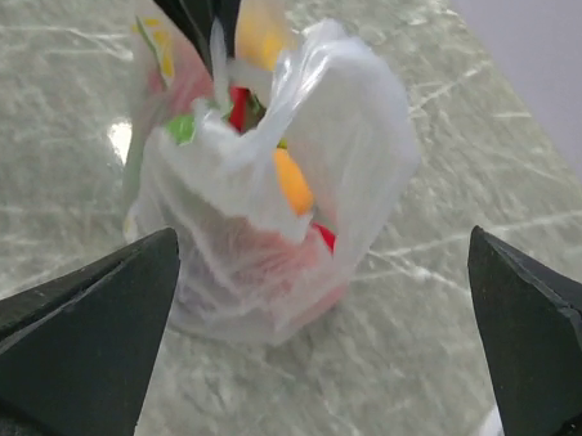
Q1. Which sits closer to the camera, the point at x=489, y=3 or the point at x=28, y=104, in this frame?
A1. The point at x=28, y=104 is closer.

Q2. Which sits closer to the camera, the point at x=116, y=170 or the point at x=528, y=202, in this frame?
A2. The point at x=116, y=170 is closer.

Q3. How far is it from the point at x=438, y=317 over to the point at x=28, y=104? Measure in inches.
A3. Somewhere around 17.7 in.

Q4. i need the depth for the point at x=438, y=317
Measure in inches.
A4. It's about 19.9 in away.

